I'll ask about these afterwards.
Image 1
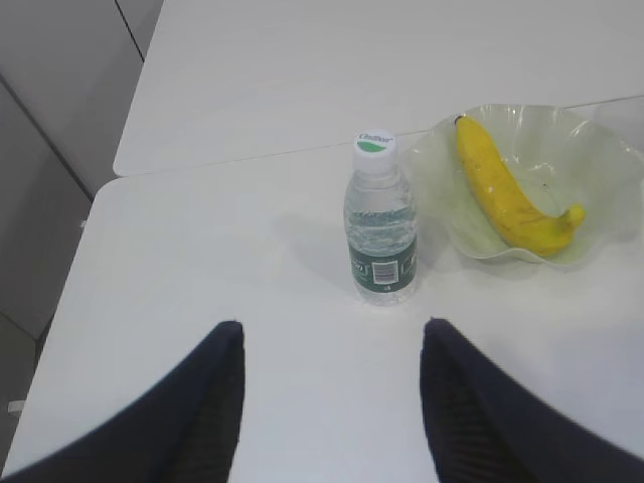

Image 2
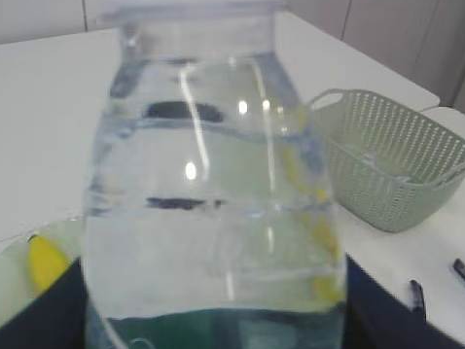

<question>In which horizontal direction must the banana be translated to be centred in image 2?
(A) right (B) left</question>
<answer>(A)</answer>
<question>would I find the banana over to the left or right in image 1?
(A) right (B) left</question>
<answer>(A)</answer>
